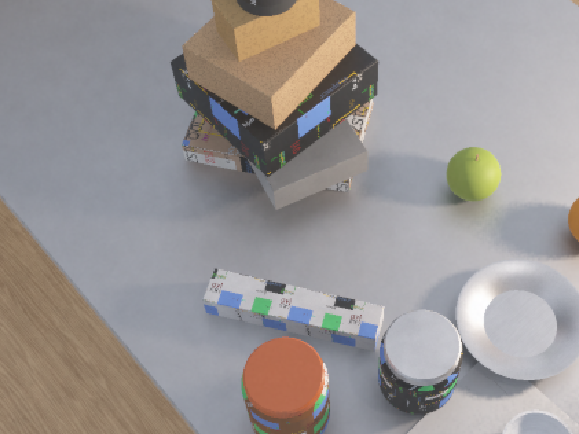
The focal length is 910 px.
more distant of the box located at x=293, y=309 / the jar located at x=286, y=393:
The box.
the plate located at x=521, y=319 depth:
103.0 cm.
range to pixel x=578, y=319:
101.3 cm.
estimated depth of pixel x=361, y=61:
106.9 cm.
